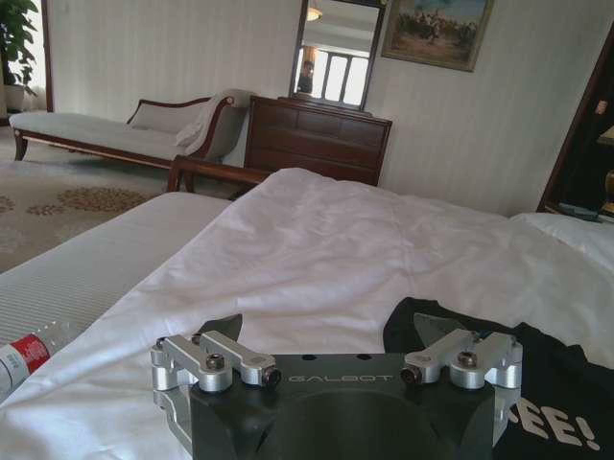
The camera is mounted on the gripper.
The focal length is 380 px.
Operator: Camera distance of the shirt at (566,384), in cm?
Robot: About 56.8 cm
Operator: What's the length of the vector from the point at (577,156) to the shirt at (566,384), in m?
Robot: About 3.421 m
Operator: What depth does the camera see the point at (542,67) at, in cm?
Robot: About 319.5 cm
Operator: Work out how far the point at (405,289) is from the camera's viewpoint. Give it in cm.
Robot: About 76.7 cm
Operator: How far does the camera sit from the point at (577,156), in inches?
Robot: About 127.8 in
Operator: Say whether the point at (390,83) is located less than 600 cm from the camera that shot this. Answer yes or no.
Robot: Yes
